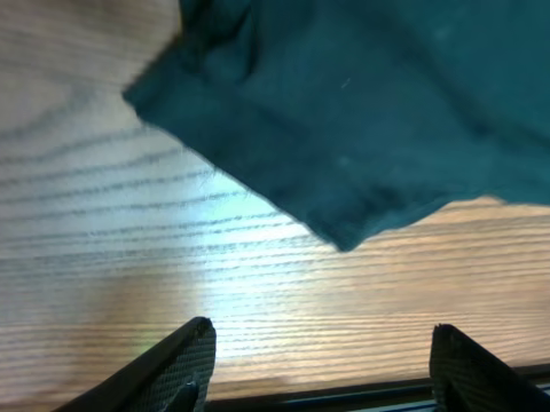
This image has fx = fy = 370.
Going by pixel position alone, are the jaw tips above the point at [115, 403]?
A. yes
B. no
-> A
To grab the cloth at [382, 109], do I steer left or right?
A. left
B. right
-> B
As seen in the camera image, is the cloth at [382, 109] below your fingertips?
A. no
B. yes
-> A
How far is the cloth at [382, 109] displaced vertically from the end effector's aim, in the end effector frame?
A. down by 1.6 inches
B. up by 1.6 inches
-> B
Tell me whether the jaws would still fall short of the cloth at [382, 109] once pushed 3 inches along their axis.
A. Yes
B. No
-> A
